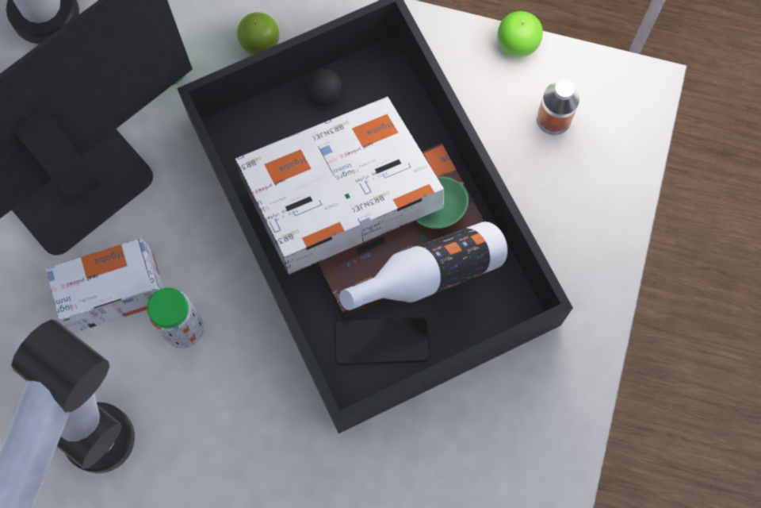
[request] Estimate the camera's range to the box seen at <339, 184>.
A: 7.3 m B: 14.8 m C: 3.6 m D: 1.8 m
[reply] D
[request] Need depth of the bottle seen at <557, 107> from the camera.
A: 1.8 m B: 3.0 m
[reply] A
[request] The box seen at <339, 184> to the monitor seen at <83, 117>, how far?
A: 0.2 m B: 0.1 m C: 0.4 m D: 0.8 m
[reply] C
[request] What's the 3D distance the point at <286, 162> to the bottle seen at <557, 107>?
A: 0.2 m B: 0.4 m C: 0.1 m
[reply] B
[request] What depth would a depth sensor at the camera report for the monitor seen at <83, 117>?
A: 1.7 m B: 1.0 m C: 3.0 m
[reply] A
